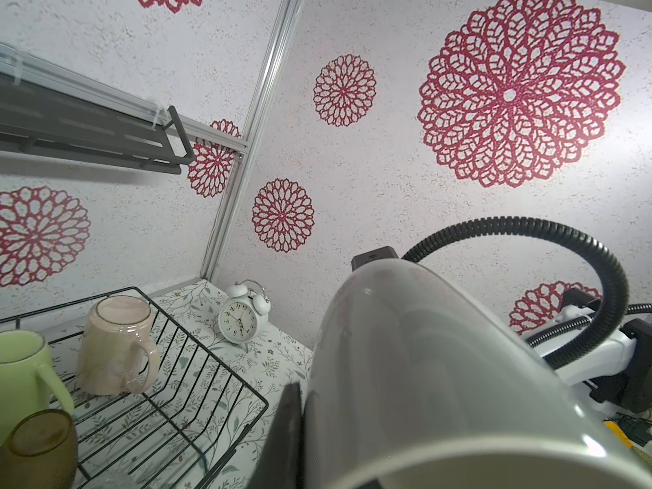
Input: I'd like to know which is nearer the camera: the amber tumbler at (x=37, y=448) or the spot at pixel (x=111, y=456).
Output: amber tumbler at (x=37, y=448)
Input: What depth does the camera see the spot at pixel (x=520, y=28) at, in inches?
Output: 23.8
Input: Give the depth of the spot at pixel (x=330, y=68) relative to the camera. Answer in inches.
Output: 28.8
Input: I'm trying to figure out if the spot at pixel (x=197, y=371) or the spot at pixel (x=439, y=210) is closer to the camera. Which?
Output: spot at pixel (x=197, y=371)
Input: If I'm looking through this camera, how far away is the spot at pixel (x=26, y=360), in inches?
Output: 11.9
